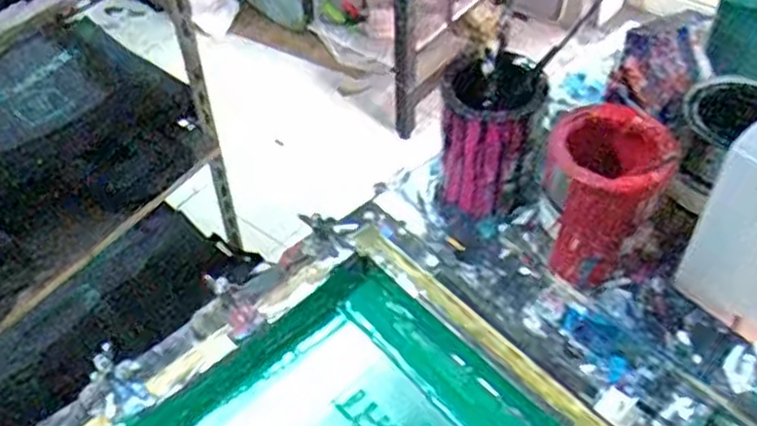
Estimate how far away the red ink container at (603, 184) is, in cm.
74.6
